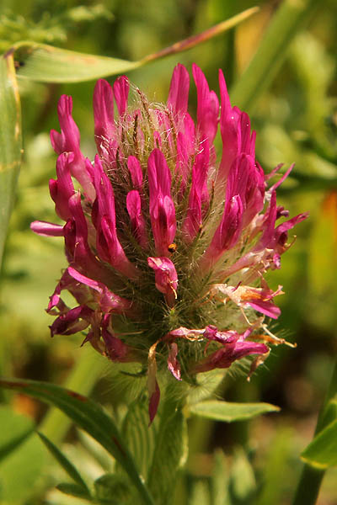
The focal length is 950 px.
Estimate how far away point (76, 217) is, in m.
0.08
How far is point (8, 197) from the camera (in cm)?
8.2
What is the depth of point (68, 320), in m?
0.08
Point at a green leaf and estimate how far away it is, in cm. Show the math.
Location: (95, 65)
Edge pixels: (18, 71), (257, 9)
Span in pixels = sqrt((257 - 18)**2 + (71 - 9)**2) = 247 px
True span ~ 2.6 cm
Distance = focal length * true span / span in pixels = 950 * 2.6 / 247 = 10.0 cm
